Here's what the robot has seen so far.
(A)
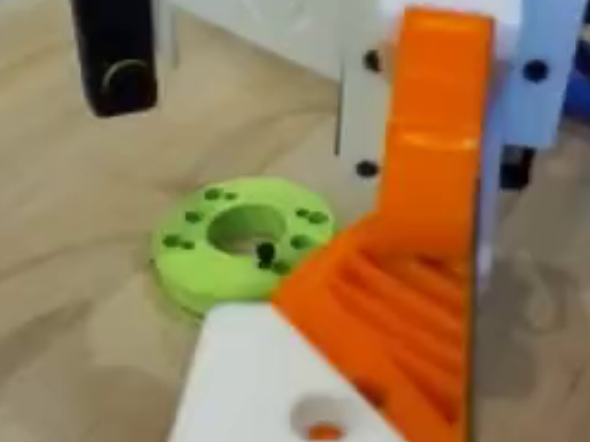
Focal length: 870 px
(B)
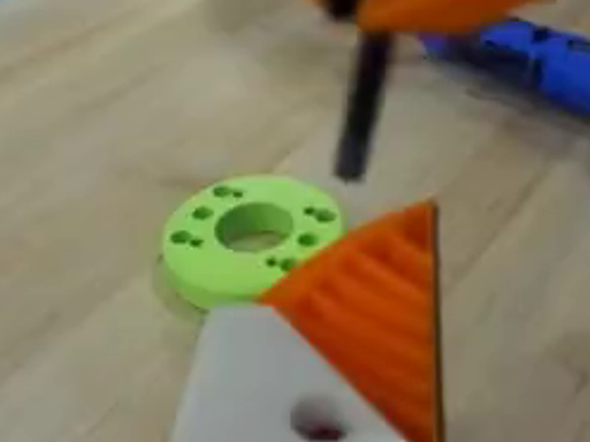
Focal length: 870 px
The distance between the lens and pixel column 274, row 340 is 153 millimetres.
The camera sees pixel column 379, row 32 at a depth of 107 millimetres.
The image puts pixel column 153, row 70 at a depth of 603 millimetres.
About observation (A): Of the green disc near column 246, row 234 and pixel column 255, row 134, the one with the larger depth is pixel column 255, row 134.
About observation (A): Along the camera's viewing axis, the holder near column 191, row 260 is 415 millimetres out.
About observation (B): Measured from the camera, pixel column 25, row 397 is 385 millimetres away.
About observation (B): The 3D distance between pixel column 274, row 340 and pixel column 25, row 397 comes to 261 millimetres.
